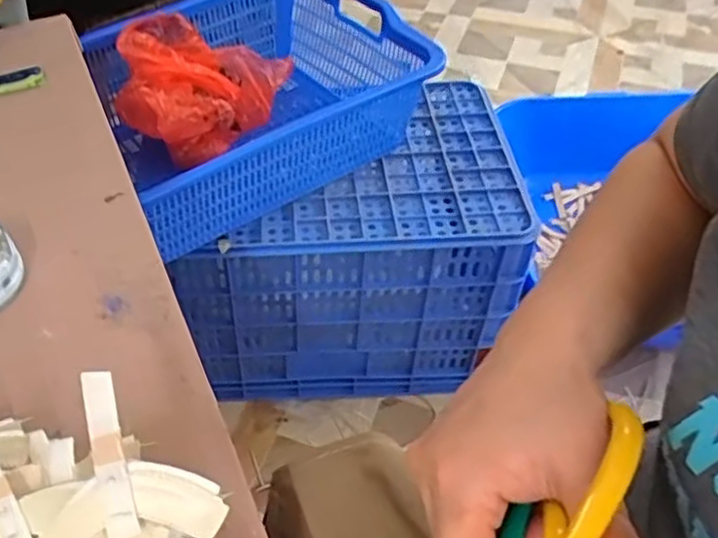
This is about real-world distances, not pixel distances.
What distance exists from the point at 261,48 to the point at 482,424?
101.4 centimetres

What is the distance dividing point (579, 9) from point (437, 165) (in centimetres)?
128.9

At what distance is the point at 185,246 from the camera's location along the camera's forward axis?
0.884m

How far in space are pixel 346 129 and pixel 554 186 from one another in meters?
0.715

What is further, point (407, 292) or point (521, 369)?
point (407, 292)

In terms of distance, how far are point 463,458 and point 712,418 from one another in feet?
0.284

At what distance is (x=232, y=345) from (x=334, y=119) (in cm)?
40.5

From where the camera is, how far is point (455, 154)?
1.105m

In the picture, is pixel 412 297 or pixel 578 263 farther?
pixel 412 297

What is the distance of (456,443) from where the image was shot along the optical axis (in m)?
0.285

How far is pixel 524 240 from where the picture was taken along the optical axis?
0.994 m

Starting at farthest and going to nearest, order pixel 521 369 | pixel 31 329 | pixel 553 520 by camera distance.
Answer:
pixel 31 329 > pixel 521 369 > pixel 553 520

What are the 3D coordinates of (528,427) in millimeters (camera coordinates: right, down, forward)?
(65, 63, 288)

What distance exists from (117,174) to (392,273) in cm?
54.6

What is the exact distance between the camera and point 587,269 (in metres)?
0.362

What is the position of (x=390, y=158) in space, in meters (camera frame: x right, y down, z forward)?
(0.043, -0.168, 1.073)

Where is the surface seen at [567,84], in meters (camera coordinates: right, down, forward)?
(0.529, -0.477, 1.907)

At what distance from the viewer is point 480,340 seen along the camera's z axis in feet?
3.764

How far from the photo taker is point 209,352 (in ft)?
3.558

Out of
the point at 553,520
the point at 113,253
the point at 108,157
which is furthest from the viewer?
the point at 108,157

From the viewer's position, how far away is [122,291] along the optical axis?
0.457 metres

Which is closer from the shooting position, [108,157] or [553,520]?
[553,520]

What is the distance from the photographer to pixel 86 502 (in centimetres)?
27.6
